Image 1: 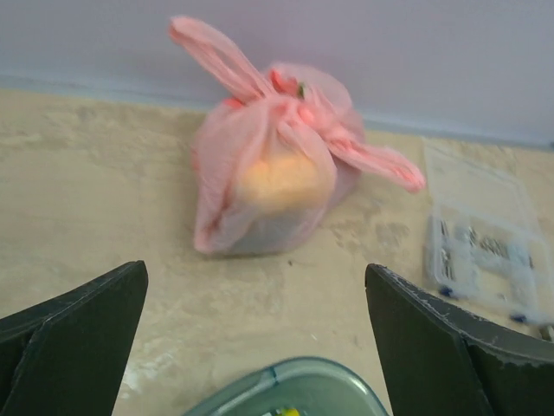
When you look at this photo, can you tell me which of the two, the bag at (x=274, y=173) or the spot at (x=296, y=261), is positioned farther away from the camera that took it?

The spot at (x=296, y=261)

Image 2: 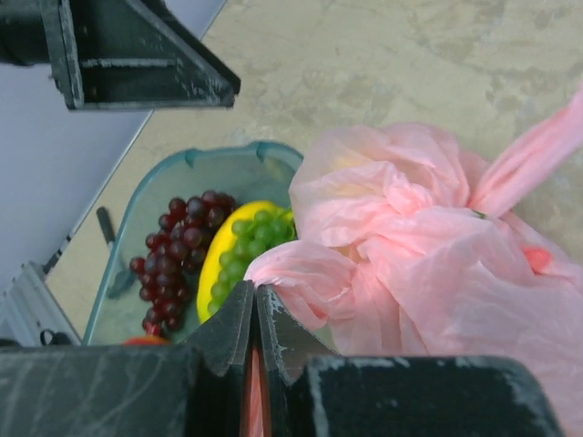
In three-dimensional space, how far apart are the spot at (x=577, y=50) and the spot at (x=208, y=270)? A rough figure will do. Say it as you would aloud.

Forty centimetres

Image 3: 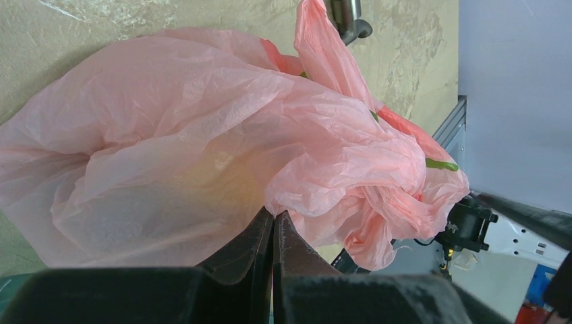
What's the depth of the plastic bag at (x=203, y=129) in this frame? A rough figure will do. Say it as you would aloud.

Thirteen centimetres

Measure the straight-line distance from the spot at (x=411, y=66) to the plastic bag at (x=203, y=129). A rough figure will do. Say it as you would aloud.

Forty-four centimetres

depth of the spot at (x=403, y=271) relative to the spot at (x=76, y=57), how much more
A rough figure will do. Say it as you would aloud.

Fifty centimetres

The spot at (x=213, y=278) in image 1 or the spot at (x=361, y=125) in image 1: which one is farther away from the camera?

The spot at (x=361, y=125) in image 1

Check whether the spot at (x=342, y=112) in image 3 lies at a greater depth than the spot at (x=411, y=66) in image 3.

No

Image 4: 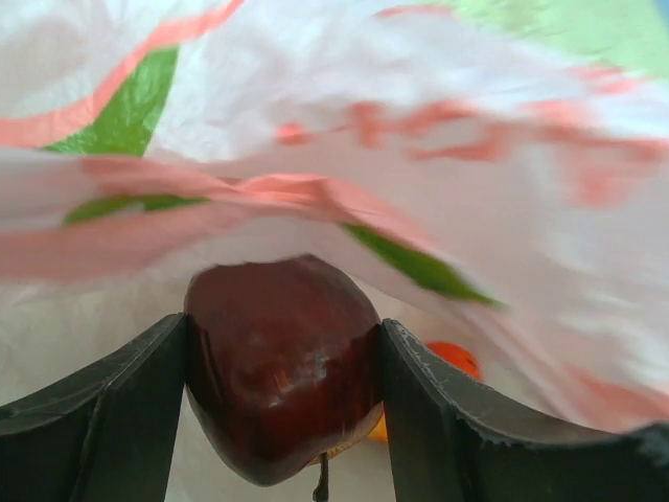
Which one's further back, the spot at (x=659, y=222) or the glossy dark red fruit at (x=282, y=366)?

The spot at (x=659, y=222)

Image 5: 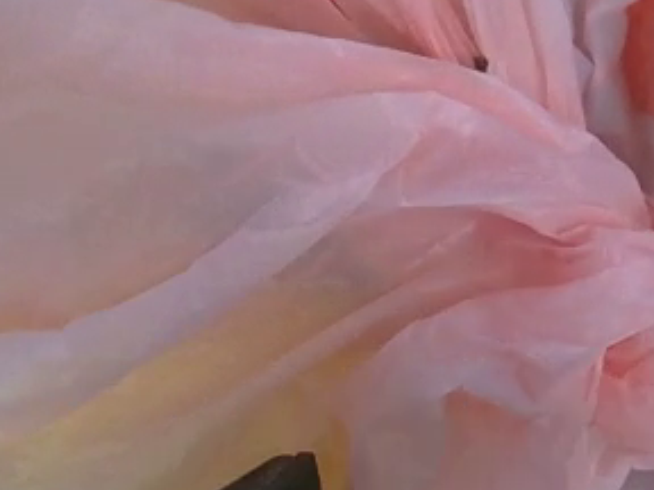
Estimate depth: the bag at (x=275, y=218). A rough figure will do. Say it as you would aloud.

Fifteen centimetres

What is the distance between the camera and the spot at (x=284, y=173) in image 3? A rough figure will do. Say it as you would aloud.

Thirteen centimetres

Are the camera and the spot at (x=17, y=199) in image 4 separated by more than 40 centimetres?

No

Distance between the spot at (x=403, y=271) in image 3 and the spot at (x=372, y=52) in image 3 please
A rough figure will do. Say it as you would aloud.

Fifty-two centimetres

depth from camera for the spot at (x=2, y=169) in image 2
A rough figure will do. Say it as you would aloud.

Fifty-eight centimetres

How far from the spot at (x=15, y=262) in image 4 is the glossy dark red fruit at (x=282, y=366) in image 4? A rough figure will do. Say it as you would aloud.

Fifteen centimetres

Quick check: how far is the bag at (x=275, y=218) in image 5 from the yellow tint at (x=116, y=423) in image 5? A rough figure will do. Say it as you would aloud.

Four centimetres

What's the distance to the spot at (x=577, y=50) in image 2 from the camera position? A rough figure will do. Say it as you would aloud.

Thirty-seven centimetres

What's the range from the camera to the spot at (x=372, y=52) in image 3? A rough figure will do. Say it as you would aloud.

Thirty-nine centimetres

